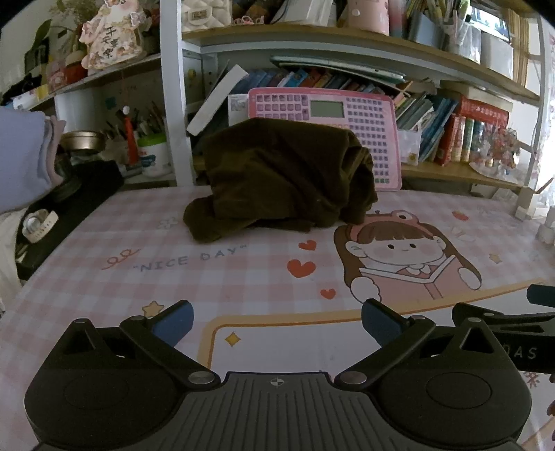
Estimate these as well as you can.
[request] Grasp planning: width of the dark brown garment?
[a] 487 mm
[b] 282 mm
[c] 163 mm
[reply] c
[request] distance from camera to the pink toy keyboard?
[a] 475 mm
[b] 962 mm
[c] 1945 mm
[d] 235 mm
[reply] a
